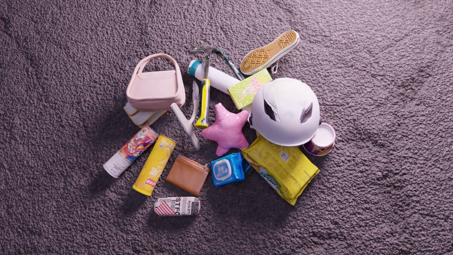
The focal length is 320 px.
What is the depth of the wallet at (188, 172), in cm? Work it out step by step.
Edges: (172, 165), (205, 181)
Physical size across the line of sight ≈ 12.8 cm
Apparent size = √((205 − 172)² + (181 − 165)²) = 37 px
Depth = focal length × physical size ÷ apparent size = 320 × 12.8 ÷ 37 = 110.7 cm
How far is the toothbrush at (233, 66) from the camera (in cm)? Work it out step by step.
Edges: (219, 48), (242, 80)
Physical size across the line of sight ≈ 15.0 cm
Apparent size = √((242 − 219)² + (80 − 48)²) = 39 px
Depth = focal length × physical size ÷ apparent size = 320 × 15.0 ÷ 39 = 123.1 cm
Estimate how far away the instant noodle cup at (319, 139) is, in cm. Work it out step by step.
Edges: (332, 126), (310, 153)
Physical size across the line of sight ≈ 11.8 cm
Apparent size = √((332 − 310)² + (153 − 126)²) = 35 px
Depth = focal length × physical size ÷ apparent size = 320 × 11.8 ÷ 35 = 107.9 cm
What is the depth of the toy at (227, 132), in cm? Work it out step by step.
Edges: (220, 102), (220, 156)
Physical size across the line of sight ≈ 18.8 cm
Apparent size = 156 − 102 = 54 px
Depth = focal length × physical size ÷ apparent size = 320 × 18.8 ÷ 54 = 111.4 cm
